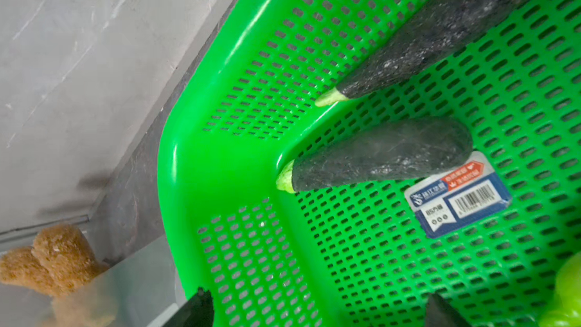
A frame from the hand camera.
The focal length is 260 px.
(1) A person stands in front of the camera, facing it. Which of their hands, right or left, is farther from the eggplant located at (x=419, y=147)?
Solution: right
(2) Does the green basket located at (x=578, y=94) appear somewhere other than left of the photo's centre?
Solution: yes
